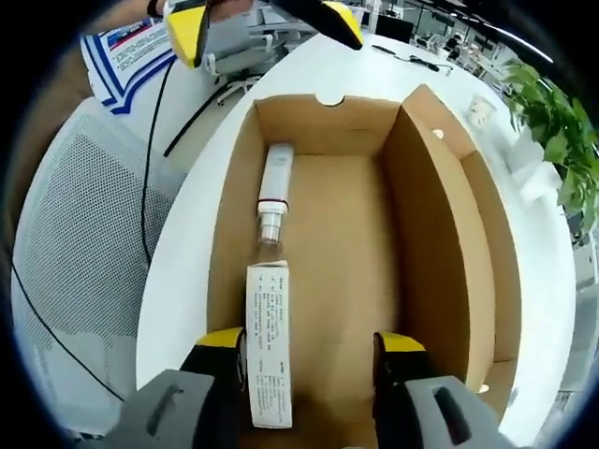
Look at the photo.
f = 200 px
- Before the grasp: does the white tube seen at <273, 206> fit within a 10 mm grip aperture? Write 1 for yes and 0 for no.
- 0
